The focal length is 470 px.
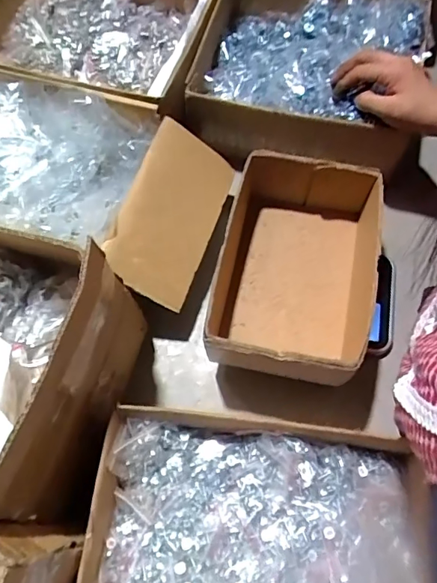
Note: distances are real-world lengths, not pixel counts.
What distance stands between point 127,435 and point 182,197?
0.299 metres

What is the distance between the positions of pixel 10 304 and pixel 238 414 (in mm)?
288

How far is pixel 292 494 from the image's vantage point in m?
0.462

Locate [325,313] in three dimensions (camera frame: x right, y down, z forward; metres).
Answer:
(0.134, 0.028, 0.588)

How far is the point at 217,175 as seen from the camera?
61.9 centimetres

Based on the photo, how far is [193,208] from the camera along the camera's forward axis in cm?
61.3

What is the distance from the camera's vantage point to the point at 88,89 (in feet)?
2.063

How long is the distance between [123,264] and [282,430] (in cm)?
25.1

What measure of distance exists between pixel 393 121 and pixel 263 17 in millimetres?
327

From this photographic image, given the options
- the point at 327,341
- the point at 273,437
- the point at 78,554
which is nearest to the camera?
the point at 78,554

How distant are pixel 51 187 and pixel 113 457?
360mm

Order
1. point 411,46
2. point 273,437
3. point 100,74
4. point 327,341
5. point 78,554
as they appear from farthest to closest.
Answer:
point 100,74 > point 411,46 > point 327,341 > point 273,437 > point 78,554

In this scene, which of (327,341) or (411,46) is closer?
(327,341)

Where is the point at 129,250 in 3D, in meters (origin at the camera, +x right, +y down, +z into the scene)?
(-0.105, -0.048, 0.550)

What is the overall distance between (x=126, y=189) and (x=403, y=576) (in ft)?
1.839

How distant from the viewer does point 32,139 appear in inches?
25.01

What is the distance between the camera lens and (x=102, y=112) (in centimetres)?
61.7

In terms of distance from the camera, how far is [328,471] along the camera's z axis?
0.469 m

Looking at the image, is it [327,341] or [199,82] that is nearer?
[327,341]

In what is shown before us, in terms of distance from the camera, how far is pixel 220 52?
71.4 cm

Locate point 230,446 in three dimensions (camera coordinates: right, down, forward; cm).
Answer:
(1.2, 16.3, 49.0)

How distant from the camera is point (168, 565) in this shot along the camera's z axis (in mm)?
443

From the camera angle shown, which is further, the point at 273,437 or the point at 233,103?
the point at 233,103
